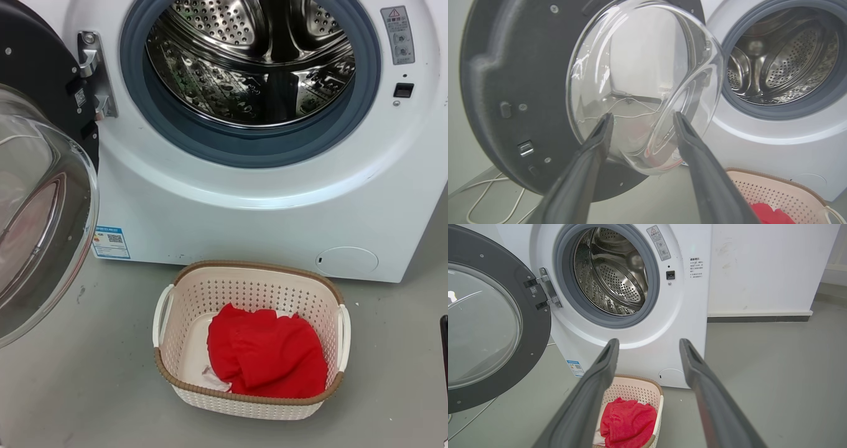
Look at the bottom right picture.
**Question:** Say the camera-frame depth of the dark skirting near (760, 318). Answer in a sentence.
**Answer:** The dark skirting near (760, 318) has a depth from the camera of 38.2 in.

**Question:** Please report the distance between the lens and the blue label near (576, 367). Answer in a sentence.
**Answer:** The camera sees the blue label near (576, 367) at a depth of 29.0 in.

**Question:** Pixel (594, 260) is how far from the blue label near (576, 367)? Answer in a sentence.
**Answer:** From the blue label near (576, 367) to pixel (594, 260) it is 22.2 in.

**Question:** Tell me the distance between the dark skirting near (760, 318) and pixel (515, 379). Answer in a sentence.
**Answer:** Measured point to point, the dark skirting near (760, 318) and pixel (515, 379) are 49.8 in apart.

